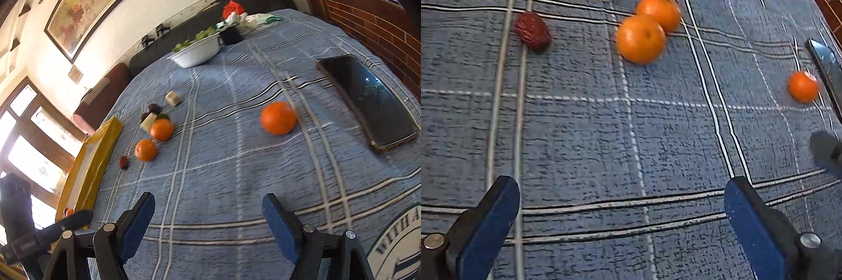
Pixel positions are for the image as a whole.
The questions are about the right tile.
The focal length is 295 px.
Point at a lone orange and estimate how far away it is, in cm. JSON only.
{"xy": [803, 86], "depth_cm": 26.0}
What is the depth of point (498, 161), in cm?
14.3
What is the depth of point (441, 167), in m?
0.128
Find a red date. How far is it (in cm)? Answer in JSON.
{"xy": [533, 31], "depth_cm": 18.0}
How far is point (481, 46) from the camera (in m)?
0.176
